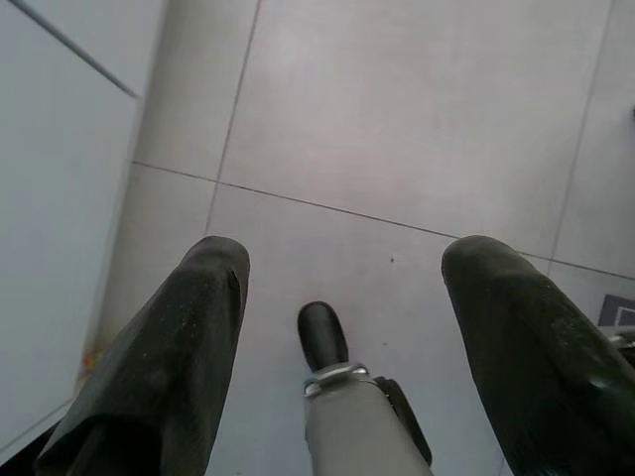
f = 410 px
Does the spot at pixel x=419, y=316 lie beyond 100 cm of the camera?
Answer: No.
Does the spot at pixel x=130, y=65 lie beyond 90 cm of the camera?
Answer: No.
Does the spot at pixel x=229, y=90 lie beyond 50 cm of the camera?
Answer: Yes.
Does the spot at pixel x=532, y=299 lie beyond 15 cm of the camera?
Answer: No.
Does the spot at pixel x=548, y=262 lie beyond 33 cm of the camera?
Answer: Yes.
